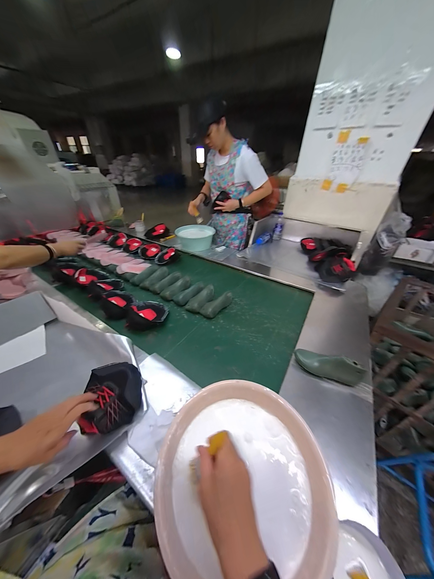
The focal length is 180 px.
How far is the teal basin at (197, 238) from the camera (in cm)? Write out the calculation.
Edges: (174, 231), (215, 231)
Real size: about 33.1 cm
Size in the image = 215 - 174 = 41 px
Distance = focal length * real size / size in the image = 180 * 33.1 / 41 = 145.3 cm
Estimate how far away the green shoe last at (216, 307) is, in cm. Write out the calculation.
Edges: (203, 316), (231, 292)
Real size: about 18.1 cm
Size in the image = sqrt((231 - 203)^2 + (316 - 292)^2) = 37 px
Distance = focal length * real size / size in the image = 180 * 18.1 / 37 = 88.1 cm
